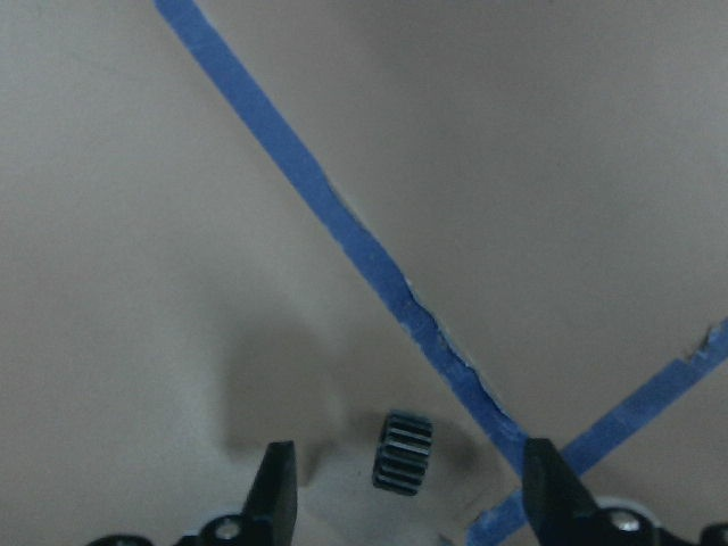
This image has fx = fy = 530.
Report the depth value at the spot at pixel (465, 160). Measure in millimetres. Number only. 155
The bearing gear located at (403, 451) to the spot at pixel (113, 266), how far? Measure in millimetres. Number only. 99
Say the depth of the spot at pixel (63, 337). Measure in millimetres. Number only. 154
